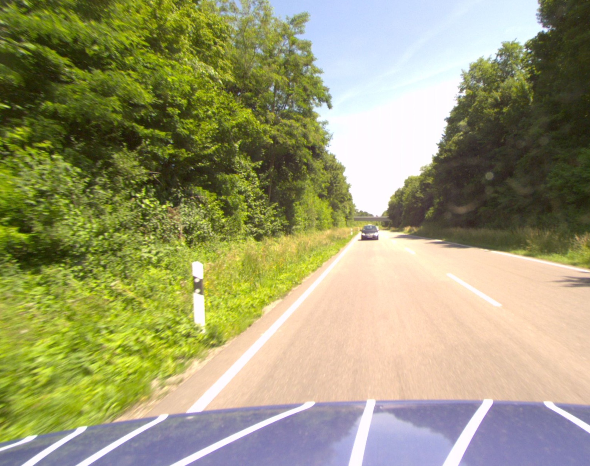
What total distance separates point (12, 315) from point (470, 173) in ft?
122

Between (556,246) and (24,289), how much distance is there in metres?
17.2

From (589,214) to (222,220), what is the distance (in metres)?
18.1

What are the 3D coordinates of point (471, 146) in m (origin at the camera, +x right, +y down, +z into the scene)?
(18.69, -9.10, 33.19)

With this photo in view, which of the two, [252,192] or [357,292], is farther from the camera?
[252,192]

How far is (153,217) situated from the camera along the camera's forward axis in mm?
10601

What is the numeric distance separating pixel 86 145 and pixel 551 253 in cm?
1696

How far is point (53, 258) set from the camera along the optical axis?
8.01 meters

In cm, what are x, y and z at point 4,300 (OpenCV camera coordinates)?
(-439, 105, 664)

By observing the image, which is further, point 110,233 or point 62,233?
point 110,233

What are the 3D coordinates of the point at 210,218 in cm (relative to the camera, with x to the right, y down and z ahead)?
(-299, -56, 1436)

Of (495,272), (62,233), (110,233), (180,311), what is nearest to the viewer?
(180,311)

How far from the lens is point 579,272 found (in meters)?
8.54

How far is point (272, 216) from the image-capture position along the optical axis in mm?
20863

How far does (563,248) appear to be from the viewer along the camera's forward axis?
13.0 metres

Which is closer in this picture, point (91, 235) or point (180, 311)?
point (180, 311)

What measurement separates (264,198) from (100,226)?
11.4m

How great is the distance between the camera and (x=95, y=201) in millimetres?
9533

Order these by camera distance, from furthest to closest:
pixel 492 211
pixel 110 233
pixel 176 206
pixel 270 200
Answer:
pixel 492 211 → pixel 270 200 → pixel 176 206 → pixel 110 233

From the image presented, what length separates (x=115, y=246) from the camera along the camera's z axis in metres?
9.18

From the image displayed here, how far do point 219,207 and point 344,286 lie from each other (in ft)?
25.9

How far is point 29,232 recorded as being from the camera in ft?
26.2

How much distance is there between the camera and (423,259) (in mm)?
14544
